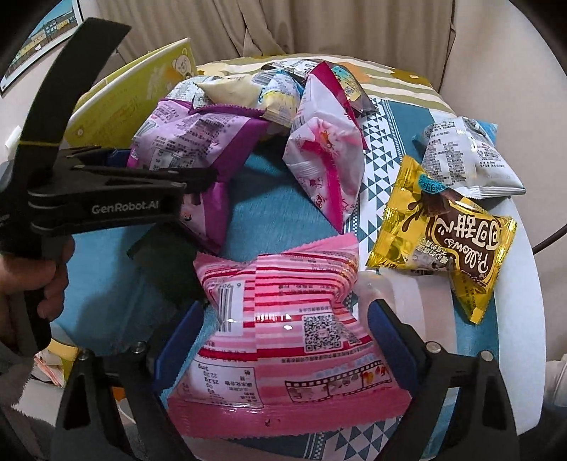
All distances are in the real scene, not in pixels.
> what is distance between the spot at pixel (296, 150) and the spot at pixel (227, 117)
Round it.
5 cm.
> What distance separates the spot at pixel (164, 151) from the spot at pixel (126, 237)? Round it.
11 cm.
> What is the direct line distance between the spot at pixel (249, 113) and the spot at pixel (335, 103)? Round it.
6 cm.
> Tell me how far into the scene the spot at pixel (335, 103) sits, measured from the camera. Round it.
12 cm.
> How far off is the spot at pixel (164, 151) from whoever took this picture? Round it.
12 cm.
